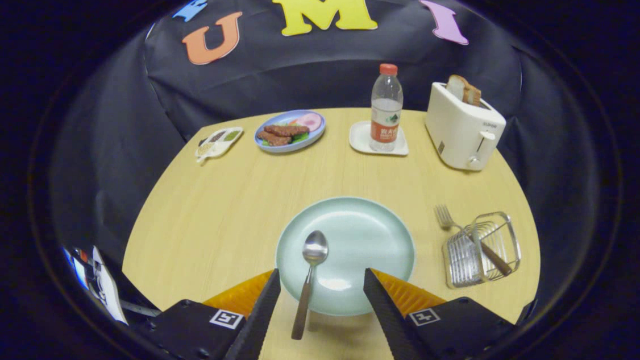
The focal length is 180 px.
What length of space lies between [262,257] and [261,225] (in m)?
0.069

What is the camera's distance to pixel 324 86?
61.2 centimetres

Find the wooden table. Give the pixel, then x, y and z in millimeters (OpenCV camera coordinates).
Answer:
[221,212], at (-208, 74, 341)

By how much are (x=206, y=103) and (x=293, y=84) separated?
17.18 inches

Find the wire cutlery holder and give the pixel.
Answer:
(457, 259)

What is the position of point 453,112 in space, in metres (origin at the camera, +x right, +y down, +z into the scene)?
(0.256, -0.158, 0.258)

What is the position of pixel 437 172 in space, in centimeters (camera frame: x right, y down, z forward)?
(25.3, -2.3, 33.8)

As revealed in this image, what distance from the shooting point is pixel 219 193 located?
15.09 inches

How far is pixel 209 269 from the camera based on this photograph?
24.7cm

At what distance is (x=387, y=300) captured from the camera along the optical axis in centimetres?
8.2

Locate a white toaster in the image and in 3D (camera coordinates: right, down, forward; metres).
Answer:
(462, 130), at (0.269, -0.115, 0.255)

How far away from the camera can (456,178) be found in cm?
31.8

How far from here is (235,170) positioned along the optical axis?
0.432 m

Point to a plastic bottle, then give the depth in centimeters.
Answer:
[386,108], 30.2 centimeters

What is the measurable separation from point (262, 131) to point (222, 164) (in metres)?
0.156

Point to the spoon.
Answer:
(309, 281)

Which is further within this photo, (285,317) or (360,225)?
(360,225)

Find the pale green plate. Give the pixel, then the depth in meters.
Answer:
[374, 235], 0.258 meters

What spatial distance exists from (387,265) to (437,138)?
353mm

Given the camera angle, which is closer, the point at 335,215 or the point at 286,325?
the point at 286,325

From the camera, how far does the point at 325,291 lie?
8.09 inches

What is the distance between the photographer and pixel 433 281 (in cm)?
18.8

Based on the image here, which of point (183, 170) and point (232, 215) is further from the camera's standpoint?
point (183, 170)
